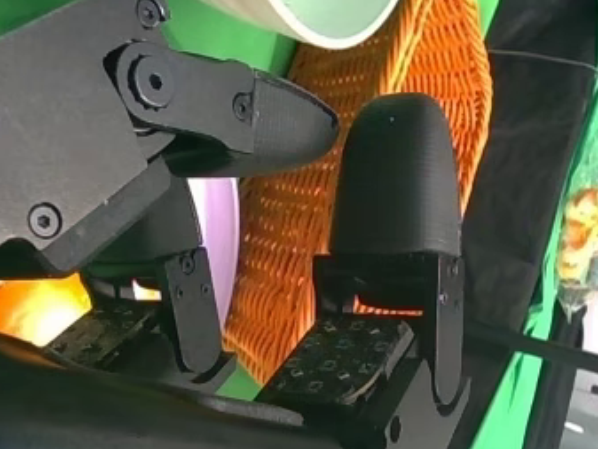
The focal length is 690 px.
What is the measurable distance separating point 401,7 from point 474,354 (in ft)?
2.178

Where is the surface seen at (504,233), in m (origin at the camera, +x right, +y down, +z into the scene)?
(0.302, 0.013, 0.992)

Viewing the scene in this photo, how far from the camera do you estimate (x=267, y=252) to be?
35.9 cm

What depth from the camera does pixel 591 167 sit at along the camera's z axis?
40.49 inches

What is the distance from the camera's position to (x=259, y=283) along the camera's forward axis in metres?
0.359

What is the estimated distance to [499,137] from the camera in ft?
3.425

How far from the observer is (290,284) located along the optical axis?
341mm

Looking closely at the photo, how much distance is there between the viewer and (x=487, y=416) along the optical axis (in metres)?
0.889

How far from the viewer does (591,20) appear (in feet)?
3.557

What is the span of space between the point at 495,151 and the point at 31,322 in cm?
88.6

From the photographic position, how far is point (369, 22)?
30.2 cm

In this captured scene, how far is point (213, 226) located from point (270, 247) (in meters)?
0.031

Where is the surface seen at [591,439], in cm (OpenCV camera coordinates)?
(72.7, 53.3, 161.2)

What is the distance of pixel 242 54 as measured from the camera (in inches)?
14.64

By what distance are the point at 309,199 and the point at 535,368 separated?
0.821 meters

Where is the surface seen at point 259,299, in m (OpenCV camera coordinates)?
(-0.020, 0.039, 0.355)
